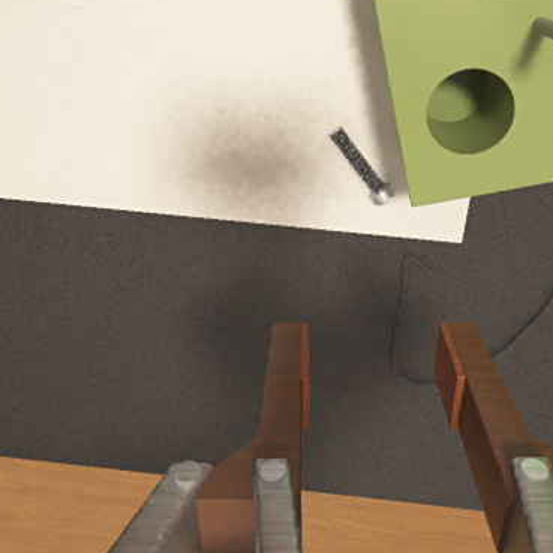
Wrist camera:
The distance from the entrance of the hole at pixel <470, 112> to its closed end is 5 cm.
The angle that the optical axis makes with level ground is 61°.
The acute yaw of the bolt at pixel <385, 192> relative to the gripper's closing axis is 53°.
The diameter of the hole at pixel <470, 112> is 3 cm.
